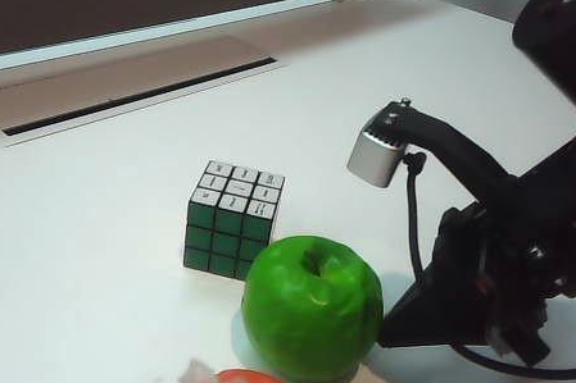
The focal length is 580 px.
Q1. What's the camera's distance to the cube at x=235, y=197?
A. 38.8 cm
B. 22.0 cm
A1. A. 38.8 cm

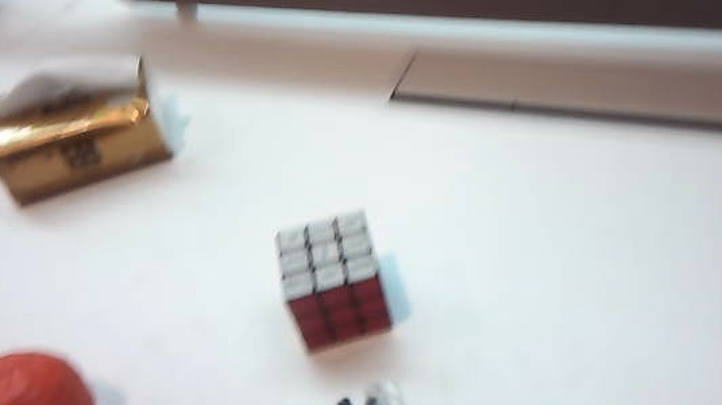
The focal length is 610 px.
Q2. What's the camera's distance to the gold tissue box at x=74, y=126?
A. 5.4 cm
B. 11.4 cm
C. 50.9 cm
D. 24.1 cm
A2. C. 50.9 cm

